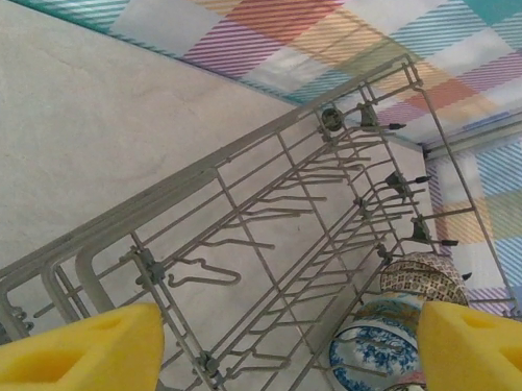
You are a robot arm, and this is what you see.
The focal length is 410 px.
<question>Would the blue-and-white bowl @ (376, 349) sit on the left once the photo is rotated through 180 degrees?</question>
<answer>yes</answer>
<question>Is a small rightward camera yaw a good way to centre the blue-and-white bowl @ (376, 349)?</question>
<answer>yes</answer>
